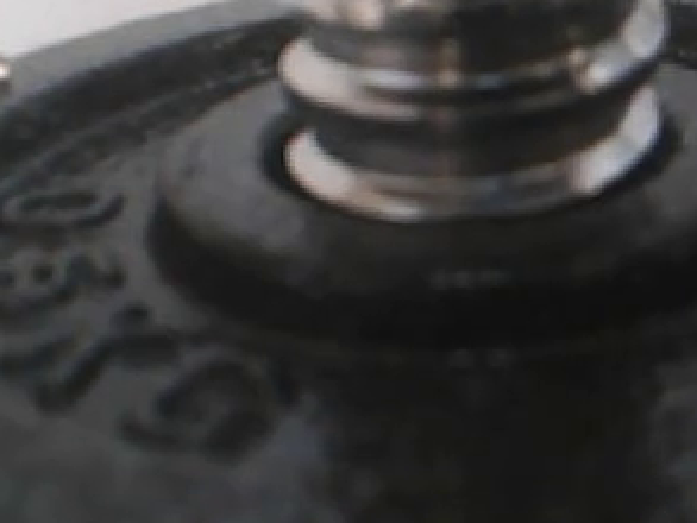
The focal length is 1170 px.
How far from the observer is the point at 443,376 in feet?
0.246

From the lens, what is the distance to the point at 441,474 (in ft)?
0.222

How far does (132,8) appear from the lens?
17.2 cm

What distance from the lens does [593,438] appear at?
6.9 cm

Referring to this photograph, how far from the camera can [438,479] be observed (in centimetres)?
6.7
